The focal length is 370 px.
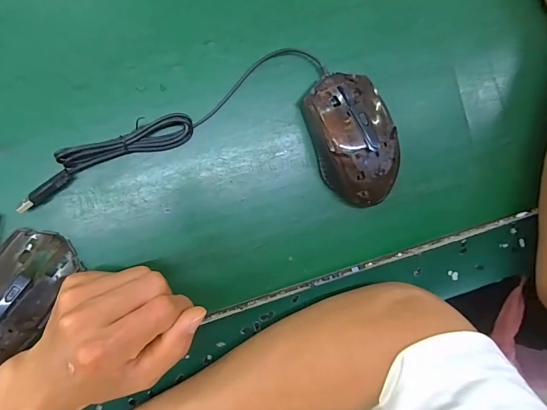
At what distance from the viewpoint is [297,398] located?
0.846ft

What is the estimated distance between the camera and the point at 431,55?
0.358 m

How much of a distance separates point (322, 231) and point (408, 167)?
0.102 meters

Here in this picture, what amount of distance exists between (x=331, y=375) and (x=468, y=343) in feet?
0.287

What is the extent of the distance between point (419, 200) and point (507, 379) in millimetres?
165

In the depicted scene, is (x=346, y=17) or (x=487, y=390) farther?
(x=346, y=17)

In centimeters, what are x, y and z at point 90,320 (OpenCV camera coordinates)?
(-10.8, 6.9, 20.6)

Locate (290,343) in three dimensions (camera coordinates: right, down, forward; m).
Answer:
(0.011, 0.101, 0.270)

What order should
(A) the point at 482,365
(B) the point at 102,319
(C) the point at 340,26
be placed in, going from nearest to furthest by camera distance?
(B) the point at 102,319 < (A) the point at 482,365 < (C) the point at 340,26

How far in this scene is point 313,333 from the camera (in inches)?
10.56

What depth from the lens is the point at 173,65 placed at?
29.2cm

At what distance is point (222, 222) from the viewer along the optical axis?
0.305 meters

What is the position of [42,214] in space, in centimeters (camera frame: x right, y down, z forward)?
(-18.4, 0.8, 27.1)

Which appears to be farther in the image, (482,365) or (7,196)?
(7,196)

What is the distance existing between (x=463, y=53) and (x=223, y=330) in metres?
0.335

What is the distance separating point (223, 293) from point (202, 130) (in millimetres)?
138

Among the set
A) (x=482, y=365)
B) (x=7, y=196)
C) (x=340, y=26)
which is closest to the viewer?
(x=482, y=365)

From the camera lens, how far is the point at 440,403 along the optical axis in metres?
0.227

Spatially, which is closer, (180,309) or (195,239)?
(180,309)

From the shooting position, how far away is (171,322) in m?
0.222

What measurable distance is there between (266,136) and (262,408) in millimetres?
209

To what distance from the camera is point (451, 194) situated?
0.367 metres

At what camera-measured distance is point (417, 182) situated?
35.4cm
